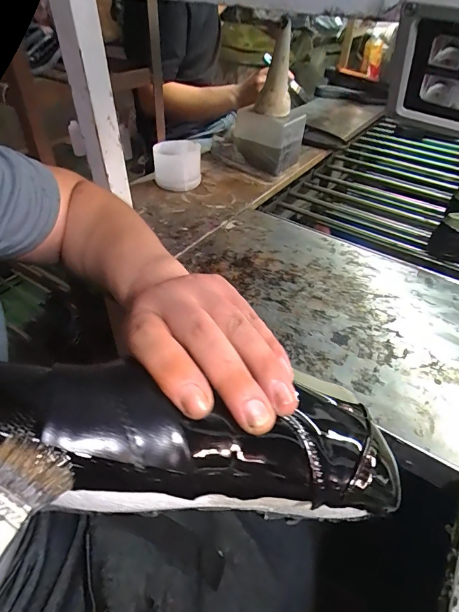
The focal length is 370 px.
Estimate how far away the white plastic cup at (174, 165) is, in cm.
72.0
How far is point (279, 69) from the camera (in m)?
0.655
